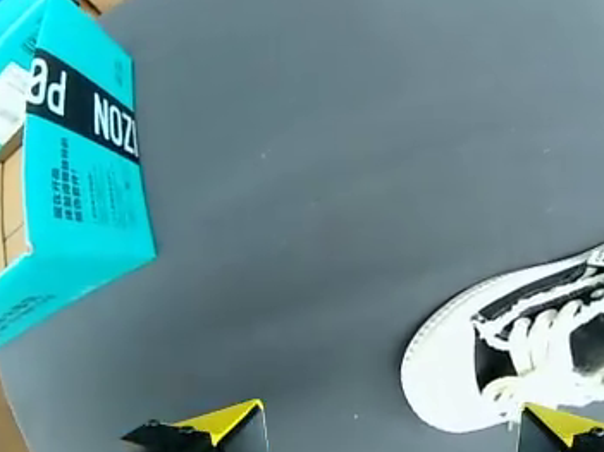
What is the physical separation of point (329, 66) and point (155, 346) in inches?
11.11

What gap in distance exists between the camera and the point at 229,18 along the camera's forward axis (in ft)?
1.072

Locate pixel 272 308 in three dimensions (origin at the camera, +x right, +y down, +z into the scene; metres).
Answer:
(-0.024, 0.062, 0.276)

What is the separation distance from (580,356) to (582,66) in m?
0.287

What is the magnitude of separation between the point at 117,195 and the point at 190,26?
0.644 ft

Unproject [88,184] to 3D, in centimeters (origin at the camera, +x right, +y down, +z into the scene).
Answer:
(-15.7, -3.5, 23.2)

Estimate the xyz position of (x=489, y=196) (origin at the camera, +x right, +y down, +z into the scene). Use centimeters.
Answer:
(14.4, -2.7, 25.7)

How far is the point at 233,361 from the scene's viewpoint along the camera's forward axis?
27.7cm

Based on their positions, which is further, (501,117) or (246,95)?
(246,95)

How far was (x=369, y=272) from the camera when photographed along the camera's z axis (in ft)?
0.874

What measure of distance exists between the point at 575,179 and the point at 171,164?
35.3 centimetres

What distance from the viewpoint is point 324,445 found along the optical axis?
25.4cm

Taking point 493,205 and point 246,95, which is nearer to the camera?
point 493,205

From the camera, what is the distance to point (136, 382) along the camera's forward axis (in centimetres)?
29.2

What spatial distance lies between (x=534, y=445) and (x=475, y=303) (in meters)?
0.156

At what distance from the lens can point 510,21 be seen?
10.87 inches

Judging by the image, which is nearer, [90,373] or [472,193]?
[472,193]

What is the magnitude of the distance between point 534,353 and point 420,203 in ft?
0.457

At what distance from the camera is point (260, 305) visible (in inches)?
10.97

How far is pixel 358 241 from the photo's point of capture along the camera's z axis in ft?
0.889

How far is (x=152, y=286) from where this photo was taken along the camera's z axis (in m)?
0.299
